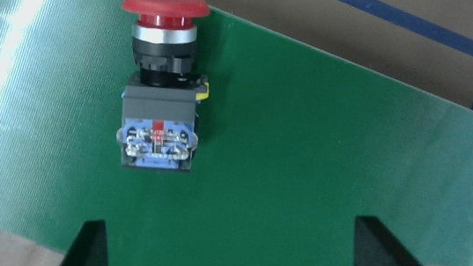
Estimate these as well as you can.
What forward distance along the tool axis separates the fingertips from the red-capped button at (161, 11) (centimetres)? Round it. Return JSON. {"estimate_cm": 2}
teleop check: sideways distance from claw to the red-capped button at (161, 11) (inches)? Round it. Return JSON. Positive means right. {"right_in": -1}
